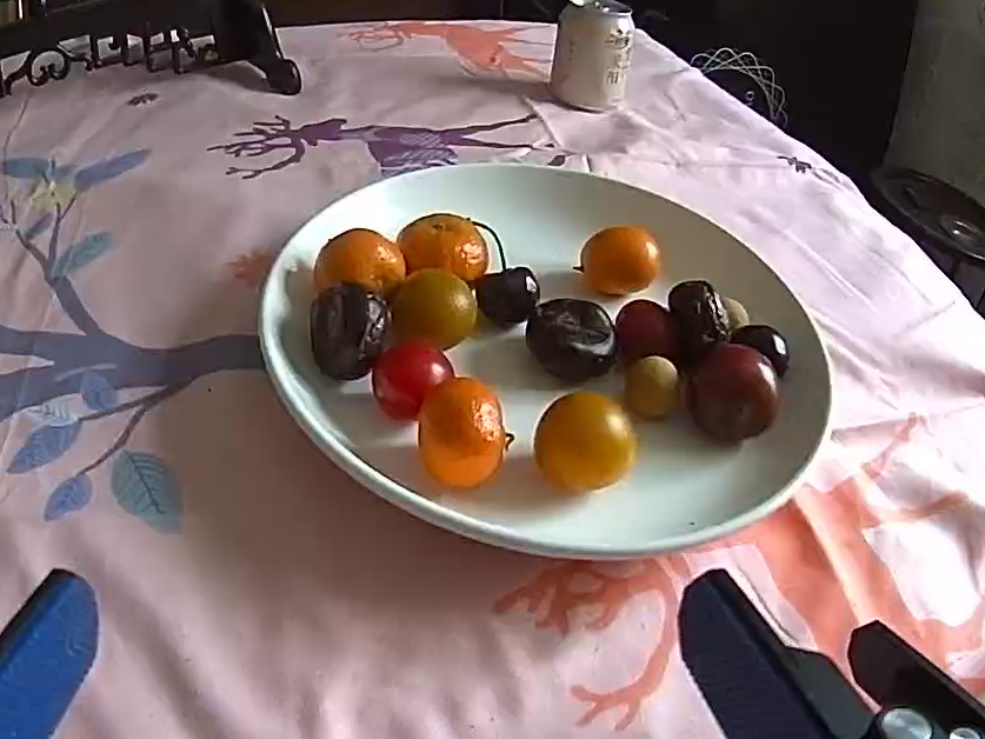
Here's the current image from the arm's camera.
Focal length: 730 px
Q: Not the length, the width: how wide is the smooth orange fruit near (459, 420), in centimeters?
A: 3.1 centimeters
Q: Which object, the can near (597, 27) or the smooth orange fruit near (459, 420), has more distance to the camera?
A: the can
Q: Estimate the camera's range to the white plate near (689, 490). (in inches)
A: 10.5 inches
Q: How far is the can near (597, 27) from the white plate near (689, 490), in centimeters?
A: 40.8 centimeters
